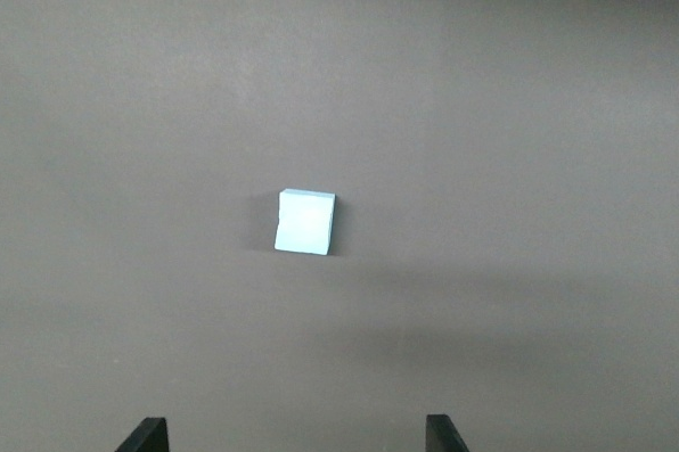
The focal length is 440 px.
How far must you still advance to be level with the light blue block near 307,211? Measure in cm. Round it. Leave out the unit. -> 32
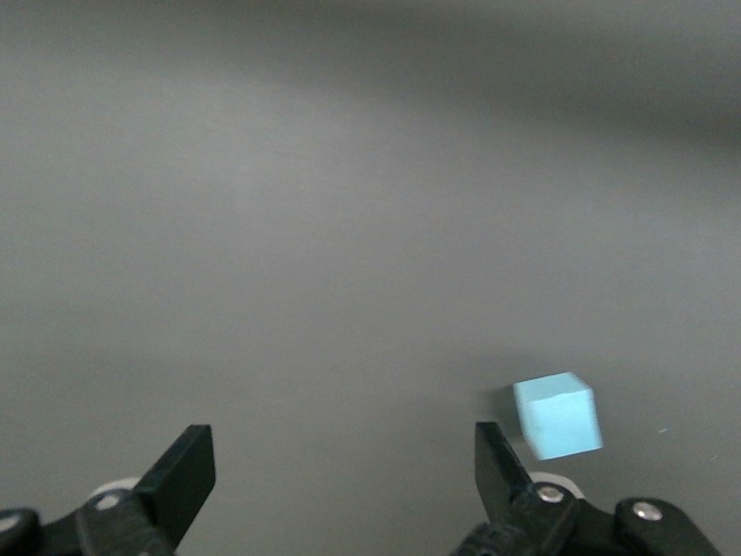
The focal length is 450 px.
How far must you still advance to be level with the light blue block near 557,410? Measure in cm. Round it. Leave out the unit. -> 26
